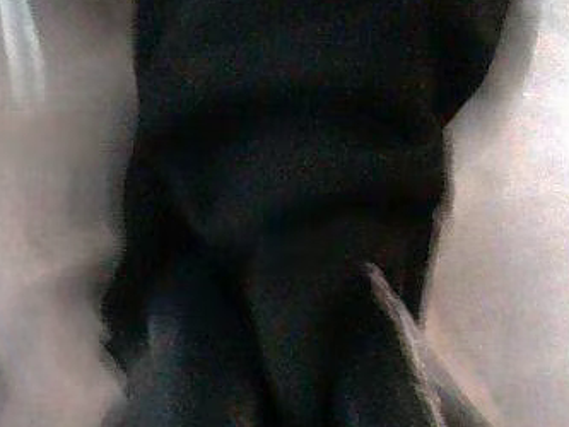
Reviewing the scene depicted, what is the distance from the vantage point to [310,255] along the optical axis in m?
0.077

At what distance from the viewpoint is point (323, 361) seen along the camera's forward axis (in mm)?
69

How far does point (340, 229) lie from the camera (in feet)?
0.261

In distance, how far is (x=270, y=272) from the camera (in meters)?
0.076

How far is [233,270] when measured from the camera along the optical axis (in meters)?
0.078

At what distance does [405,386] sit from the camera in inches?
2.60

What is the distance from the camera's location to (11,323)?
99.7cm

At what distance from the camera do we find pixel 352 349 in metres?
0.069
